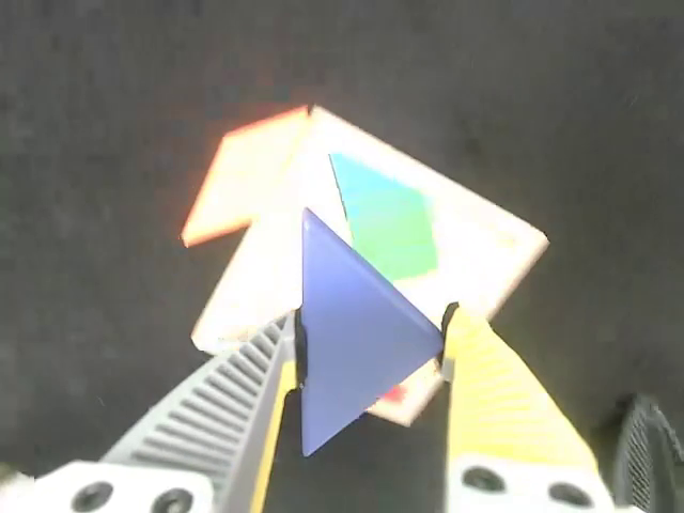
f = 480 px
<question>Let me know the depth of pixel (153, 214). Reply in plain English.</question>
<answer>Estimated at 20.5 centimeters.</answer>
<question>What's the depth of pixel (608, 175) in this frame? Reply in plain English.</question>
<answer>22.5 centimeters from the camera.</answer>
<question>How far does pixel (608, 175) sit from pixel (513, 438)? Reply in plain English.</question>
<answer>I get 18.4 centimeters.</answer>
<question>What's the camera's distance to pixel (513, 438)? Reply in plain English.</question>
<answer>That's 8.4 centimeters.</answer>
